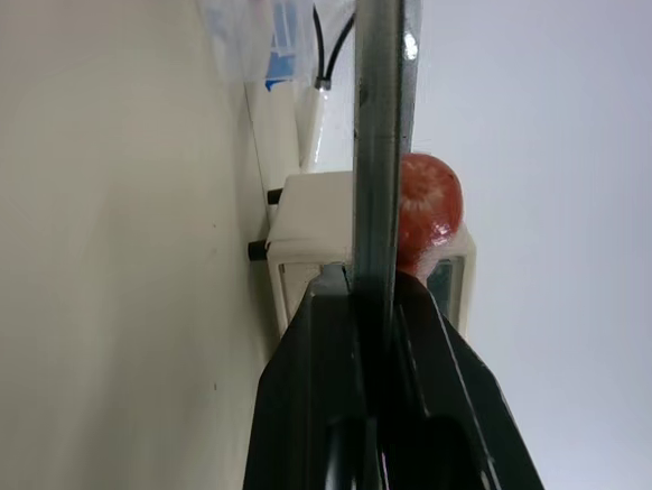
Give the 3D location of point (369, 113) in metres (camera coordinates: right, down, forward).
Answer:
(0.006, -0.018, 0.060)

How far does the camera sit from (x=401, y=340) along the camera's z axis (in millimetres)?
66

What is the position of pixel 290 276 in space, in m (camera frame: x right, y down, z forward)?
(-0.021, 0.019, 0.265)

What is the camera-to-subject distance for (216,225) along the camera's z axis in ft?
0.70

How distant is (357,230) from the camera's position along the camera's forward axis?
0.215ft

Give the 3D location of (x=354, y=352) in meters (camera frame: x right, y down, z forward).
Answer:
(0.004, 0.015, 0.061)

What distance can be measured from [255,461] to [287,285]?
212mm

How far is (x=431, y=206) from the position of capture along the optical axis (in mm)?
84

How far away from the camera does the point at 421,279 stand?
0.293 ft

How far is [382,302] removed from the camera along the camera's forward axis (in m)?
0.07

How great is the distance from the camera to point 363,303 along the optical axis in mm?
69

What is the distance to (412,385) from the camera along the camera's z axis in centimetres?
6.0

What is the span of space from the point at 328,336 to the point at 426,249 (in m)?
0.03

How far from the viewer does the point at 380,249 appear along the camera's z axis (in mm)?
65
